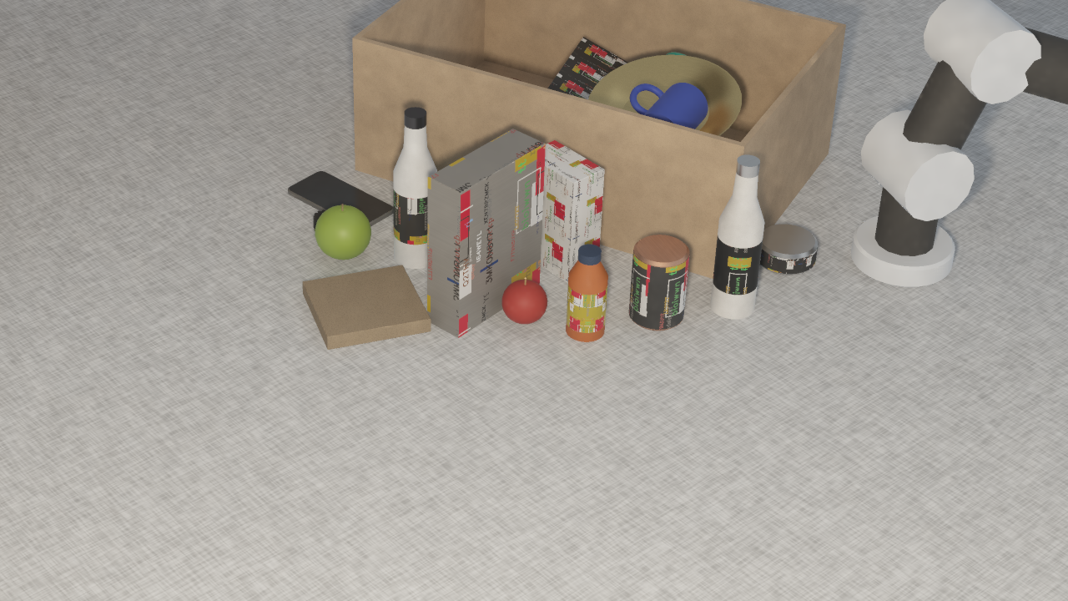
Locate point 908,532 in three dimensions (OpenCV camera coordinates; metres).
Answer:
(0.441, 0.274, 2.364)

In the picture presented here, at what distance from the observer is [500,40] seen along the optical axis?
10.602 ft

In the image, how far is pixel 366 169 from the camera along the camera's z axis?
2973 mm

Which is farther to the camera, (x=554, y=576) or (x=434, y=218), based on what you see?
(x=434, y=218)

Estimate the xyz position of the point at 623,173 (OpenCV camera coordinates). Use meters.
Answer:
(0.123, -0.175, 2.759)

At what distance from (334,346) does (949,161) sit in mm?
853

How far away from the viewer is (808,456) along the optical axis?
2.474 metres

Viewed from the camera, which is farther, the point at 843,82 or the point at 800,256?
the point at 843,82

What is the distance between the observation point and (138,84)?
124.80 inches

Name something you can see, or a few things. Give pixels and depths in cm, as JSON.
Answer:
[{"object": "bottle", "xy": [738, 245], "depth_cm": 263.7}]

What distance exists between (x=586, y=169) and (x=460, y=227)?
236 mm

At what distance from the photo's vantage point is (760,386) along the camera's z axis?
8.485ft

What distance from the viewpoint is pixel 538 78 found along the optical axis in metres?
3.225

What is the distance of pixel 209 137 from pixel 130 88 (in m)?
0.200

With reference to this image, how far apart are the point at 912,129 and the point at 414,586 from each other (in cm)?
95.5

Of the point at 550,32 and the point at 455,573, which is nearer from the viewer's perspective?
the point at 455,573

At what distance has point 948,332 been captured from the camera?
8.846 feet

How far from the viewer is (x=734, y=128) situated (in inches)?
122.54
